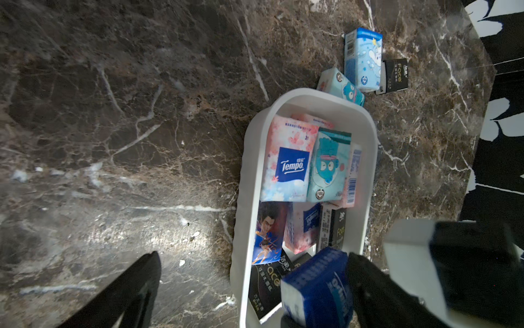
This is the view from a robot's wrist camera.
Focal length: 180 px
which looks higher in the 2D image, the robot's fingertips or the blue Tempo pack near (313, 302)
the robot's fingertips
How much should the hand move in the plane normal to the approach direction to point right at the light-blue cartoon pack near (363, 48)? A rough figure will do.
right by 14 centimeters, up by 10 centimeters
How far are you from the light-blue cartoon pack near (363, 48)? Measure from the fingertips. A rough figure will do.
28 centimeters
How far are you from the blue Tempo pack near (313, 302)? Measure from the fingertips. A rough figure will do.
5 centimeters
